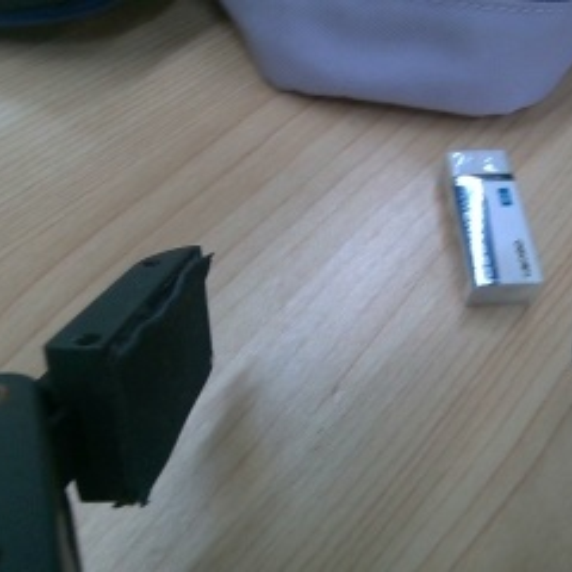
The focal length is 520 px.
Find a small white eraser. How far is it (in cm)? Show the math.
Pixel: (496, 241)
Opposite edges: (462, 231), (527, 220)
Apparent size = sqrt((527 - 462)^2 + (231 - 220)^2) = 66 px
True size ≈ 1.8 cm
Depth = focal length * true size / apparent size = 520 * 1.8 / 66 = 14.2 cm
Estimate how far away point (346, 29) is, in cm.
14.5
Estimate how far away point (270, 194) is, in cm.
14.6
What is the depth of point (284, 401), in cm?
12.1
